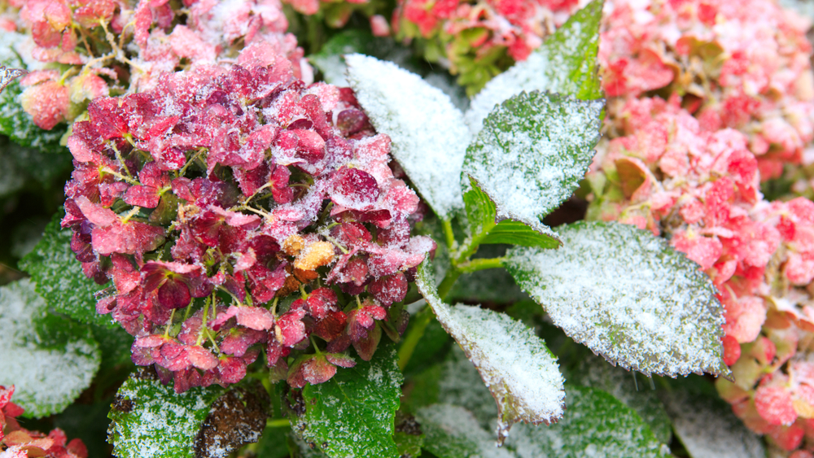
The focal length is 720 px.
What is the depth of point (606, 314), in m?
0.317
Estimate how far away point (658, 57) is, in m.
0.427
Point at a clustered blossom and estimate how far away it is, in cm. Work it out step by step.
Position in the image: (241, 221)
Endpoints: (72, 137), (407, 316)
Apparent size = √((407 − 72)² + (316 − 137)²) = 380 px
Actual size ≈ 15.2 cm
Distance from the camera = focal length × actual size / apparent size = 720 × 15.2 / 380 = 28.8 cm
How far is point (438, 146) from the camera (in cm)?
35.8
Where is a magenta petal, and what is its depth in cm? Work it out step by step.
Position in the image: (354, 189)
Endpoints: (331, 184), (378, 194)
Apparent size = √((378 − 331)² + (194 − 184)²) = 48 px
Actual size ≈ 1.9 cm
Distance from the camera = focal length × actual size / apparent size = 720 × 1.9 / 48 = 28.5 cm
